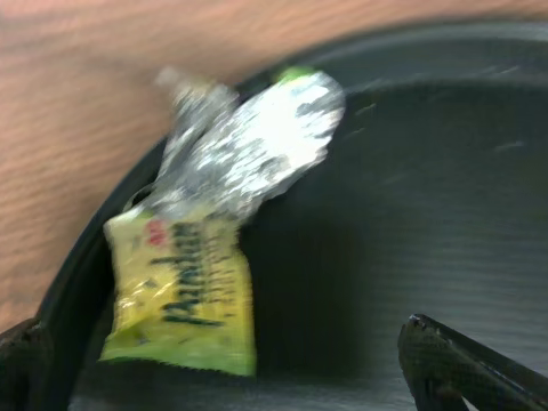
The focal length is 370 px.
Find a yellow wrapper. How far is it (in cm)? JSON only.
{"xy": [182, 267], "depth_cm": 13.2}
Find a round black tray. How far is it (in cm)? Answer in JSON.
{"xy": [430, 226], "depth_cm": 15.1}
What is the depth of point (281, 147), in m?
0.147
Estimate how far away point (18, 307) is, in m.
0.159
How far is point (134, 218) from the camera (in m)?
0.135
